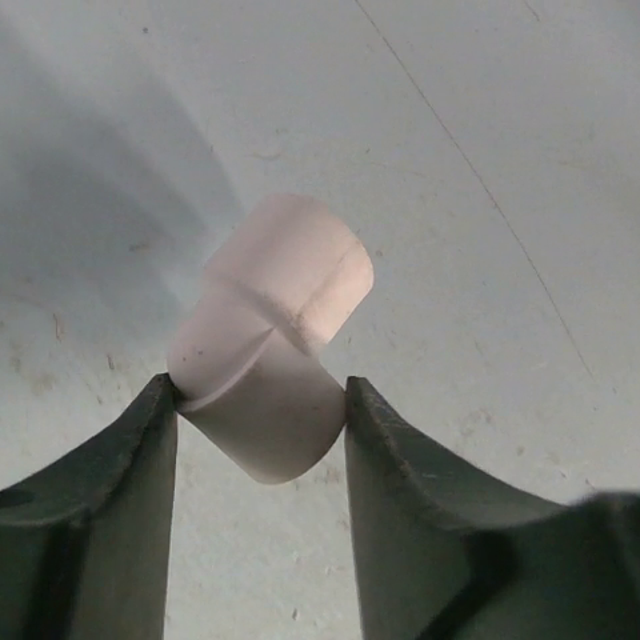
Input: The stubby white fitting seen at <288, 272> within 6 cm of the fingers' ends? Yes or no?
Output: Yes.
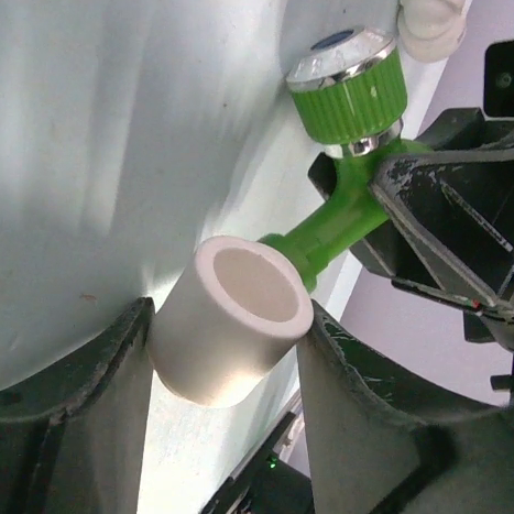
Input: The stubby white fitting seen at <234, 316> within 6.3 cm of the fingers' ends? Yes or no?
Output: Yes.
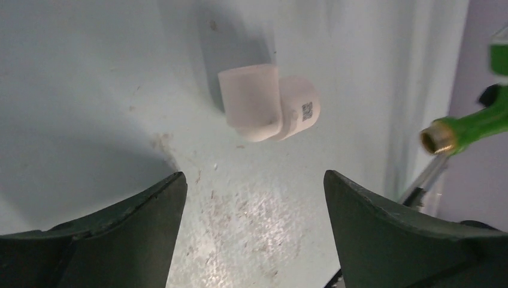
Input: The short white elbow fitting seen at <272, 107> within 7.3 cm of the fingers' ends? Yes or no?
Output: Yes.
